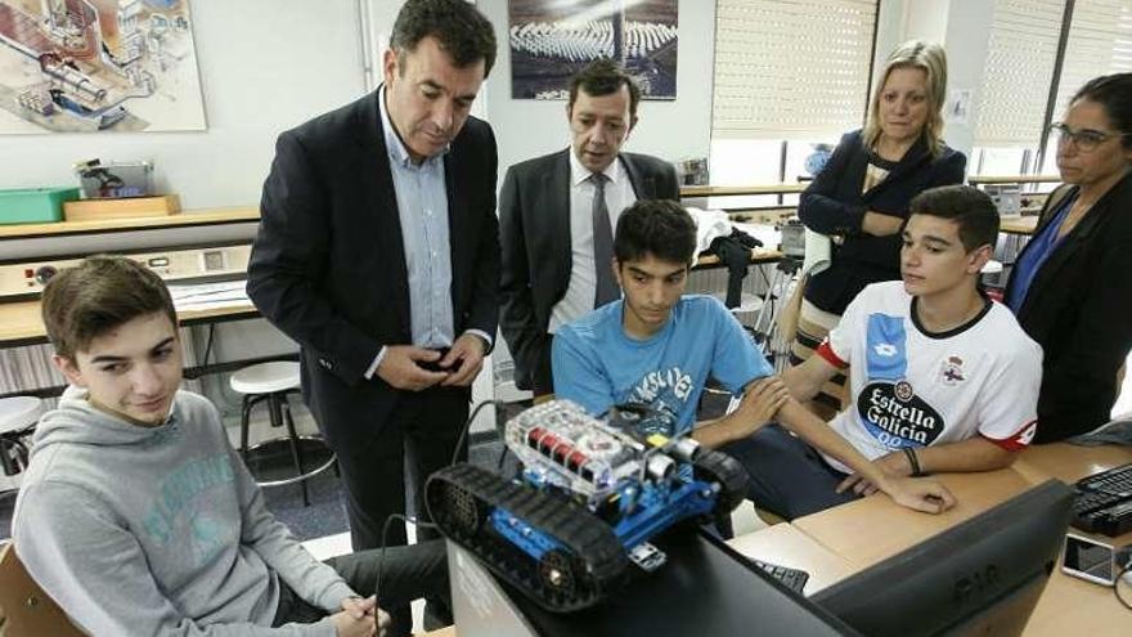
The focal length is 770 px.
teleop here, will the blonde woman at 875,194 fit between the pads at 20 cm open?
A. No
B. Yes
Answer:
A
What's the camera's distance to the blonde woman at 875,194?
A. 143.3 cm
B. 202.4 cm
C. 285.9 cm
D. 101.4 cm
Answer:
B
